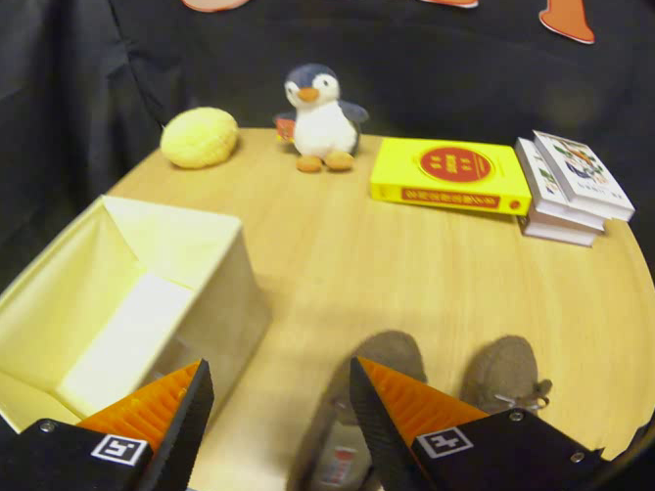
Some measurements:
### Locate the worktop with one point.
(421, 281)

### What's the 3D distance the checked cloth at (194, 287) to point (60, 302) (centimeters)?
Checked cloth not visible.

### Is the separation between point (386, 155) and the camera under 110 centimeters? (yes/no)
Yes.

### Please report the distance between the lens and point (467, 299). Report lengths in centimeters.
38.9

